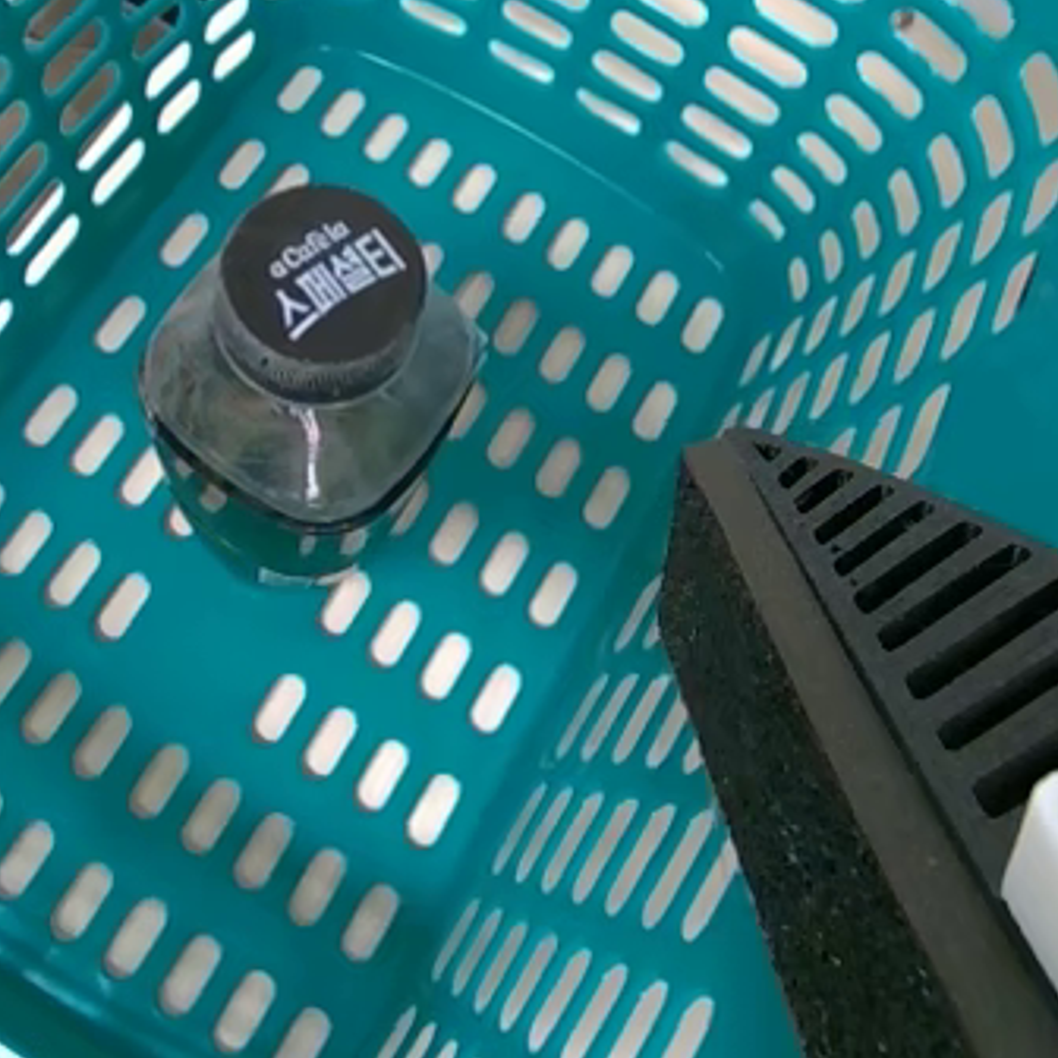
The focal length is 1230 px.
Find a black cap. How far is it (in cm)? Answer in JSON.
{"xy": [322, 269], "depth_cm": 22.9}
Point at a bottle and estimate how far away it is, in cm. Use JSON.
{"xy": [307, 373], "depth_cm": 22.4}
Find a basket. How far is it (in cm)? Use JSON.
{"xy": [804, 86], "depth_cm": 35.6}
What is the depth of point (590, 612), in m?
0.379
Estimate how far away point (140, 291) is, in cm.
40.1
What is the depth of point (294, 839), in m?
0.348
